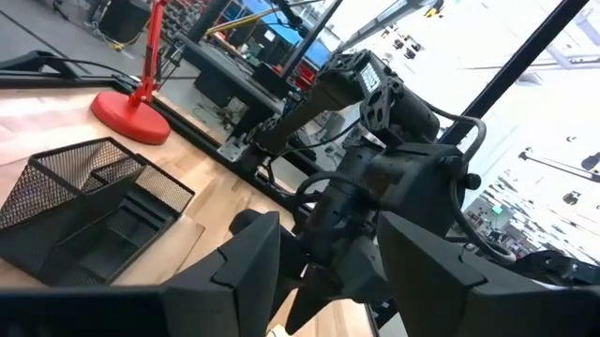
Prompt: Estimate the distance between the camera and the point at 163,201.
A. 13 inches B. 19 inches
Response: B.

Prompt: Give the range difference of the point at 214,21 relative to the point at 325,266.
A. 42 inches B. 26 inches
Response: A.

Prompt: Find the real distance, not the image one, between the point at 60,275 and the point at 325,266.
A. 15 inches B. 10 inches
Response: B.

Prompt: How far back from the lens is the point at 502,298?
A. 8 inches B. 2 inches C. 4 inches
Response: B.

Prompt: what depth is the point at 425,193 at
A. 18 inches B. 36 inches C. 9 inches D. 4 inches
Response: C.

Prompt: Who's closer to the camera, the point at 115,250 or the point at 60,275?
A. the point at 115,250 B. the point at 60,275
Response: B.

